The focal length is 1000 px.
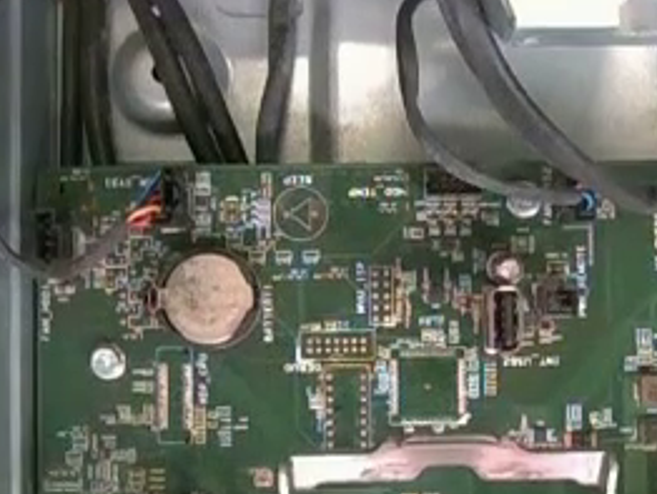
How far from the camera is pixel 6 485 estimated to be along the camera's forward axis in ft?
0.716

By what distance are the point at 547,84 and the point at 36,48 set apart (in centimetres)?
12.0

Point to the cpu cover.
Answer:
(450, 467)

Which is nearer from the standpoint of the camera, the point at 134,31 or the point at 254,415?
the point at 254,415

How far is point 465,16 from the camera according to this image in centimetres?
15.8

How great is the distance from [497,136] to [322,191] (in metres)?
0.045

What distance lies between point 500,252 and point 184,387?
0.077 metres

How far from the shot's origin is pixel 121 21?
0.246 metres

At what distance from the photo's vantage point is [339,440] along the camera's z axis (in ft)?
0.736

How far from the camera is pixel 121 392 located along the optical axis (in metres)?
0.228

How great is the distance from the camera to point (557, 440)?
22.1 centimetres

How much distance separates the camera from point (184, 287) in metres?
0.222

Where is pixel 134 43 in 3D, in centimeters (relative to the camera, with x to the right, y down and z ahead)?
(-4.7, -4.9, 24.6)

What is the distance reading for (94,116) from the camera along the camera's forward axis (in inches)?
9.60

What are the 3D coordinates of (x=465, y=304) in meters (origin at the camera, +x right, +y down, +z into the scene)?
(0.031, 0.013, 0.224)

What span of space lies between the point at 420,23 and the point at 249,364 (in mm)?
91
